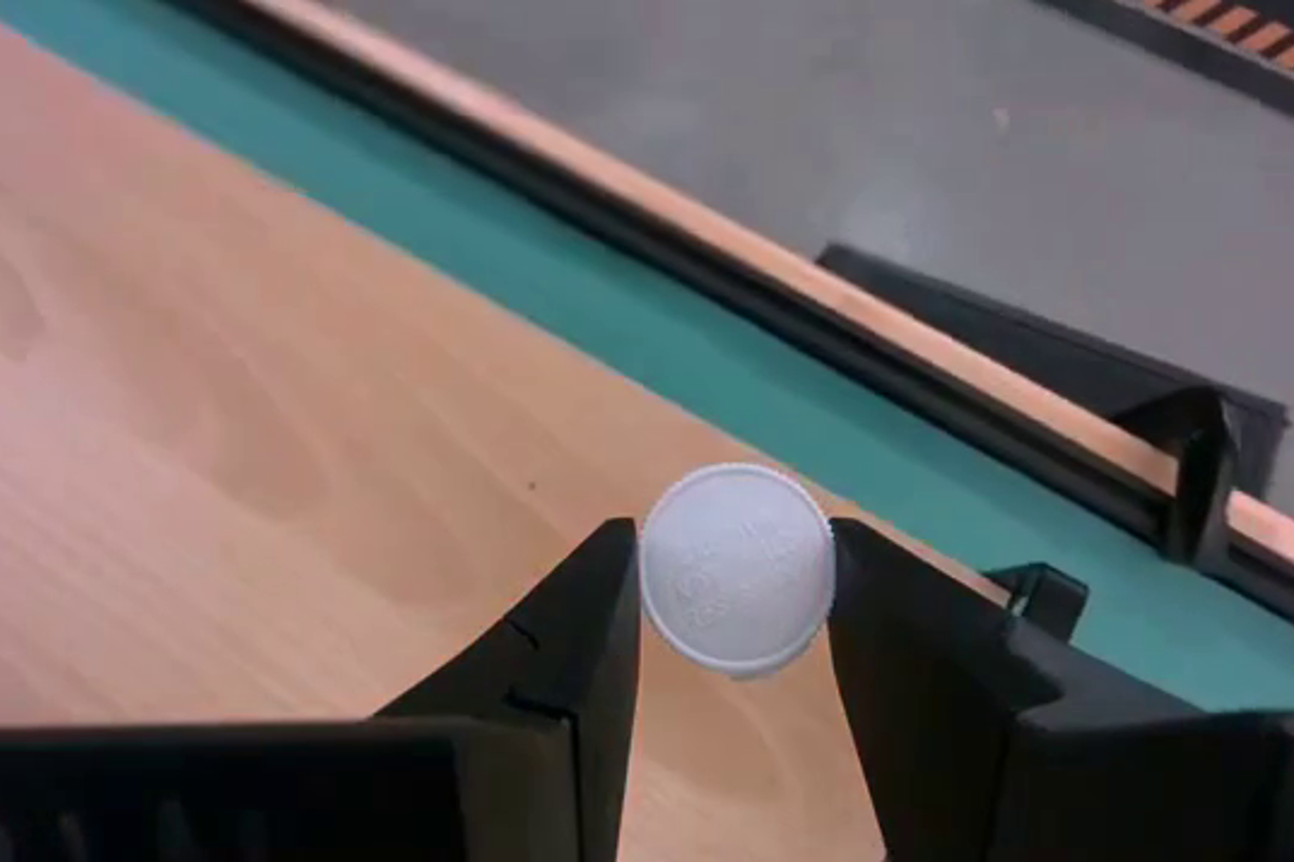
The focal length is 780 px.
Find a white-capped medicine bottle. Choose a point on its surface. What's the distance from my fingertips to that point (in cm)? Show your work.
Where the fingertips would meet: at (752, 565), depth ≈ 10.9 cm
White-capped medicine bottle: at (736, 571), depth ≈ 9.8 cm
Ahead = object depth − fingertip depth = 9.8 − 10.9 = -1.1 cm
Right of the fingertips ≈ -0.3 cm
Down from the fingertips ≈ -0.1 cm
Distance = √(ahead² + right² + down²) = √((-1.1)² + (-0.3)² + (-0.1)²) = 1.1 cm
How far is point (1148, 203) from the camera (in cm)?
124.8
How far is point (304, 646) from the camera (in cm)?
19.7
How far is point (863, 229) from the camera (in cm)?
124.9
